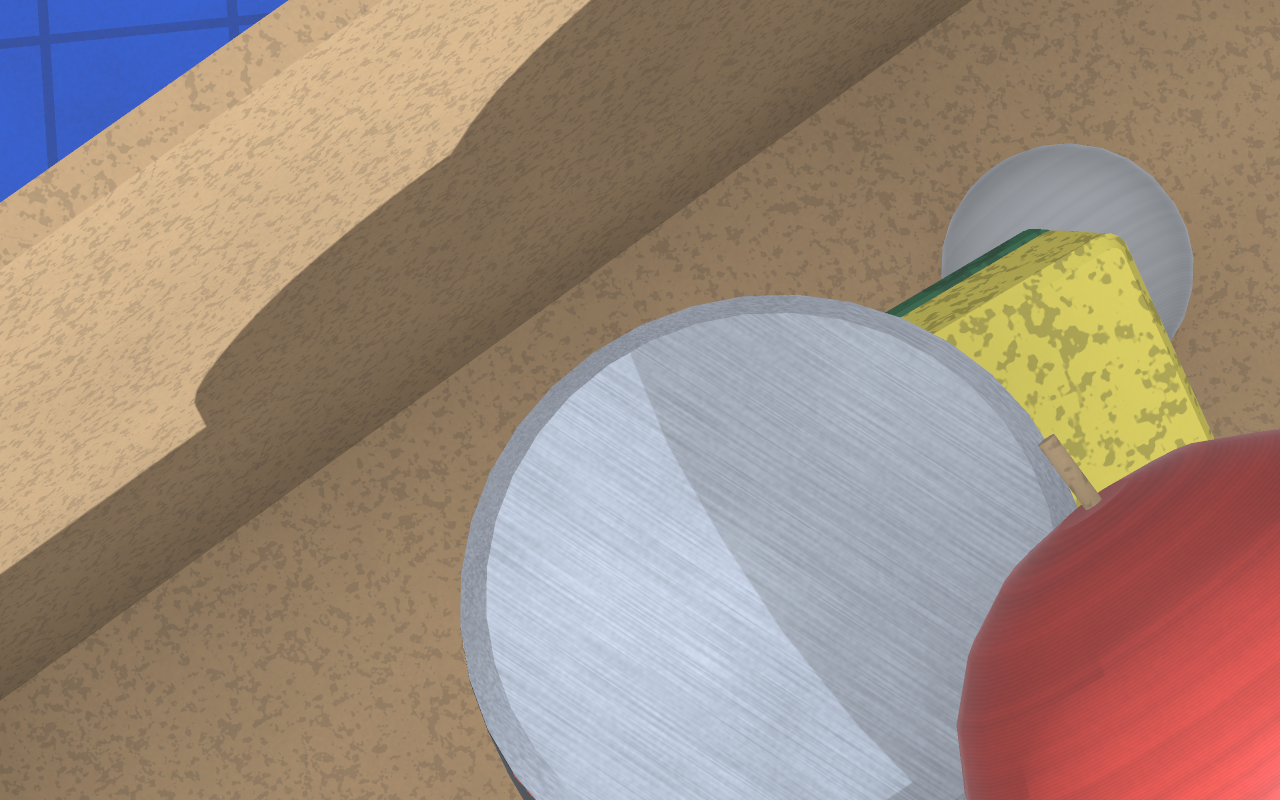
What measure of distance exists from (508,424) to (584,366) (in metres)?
0.12

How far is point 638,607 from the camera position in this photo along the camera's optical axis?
65.9cm

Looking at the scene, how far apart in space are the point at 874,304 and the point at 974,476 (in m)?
0.14

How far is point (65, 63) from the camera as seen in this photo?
818 mm

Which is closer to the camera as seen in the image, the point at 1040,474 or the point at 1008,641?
the point at 1008,641

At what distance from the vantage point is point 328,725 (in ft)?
2.56

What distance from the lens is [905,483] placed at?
661 mm

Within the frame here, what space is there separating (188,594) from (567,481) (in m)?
0.14

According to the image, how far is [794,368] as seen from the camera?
26.28 inches

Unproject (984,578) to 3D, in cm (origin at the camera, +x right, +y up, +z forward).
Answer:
(4.6, -2.4, 65.6)

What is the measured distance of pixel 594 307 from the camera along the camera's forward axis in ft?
2.63

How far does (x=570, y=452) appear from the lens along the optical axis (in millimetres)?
666

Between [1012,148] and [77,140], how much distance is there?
154 millimetres

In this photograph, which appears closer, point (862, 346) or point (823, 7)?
point (862, 346)

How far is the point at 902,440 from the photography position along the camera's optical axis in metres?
0.66

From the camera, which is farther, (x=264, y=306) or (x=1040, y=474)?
(x=264, y=306)

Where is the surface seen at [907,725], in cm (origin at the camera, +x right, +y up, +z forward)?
(3.5, -4.3, 65.1)

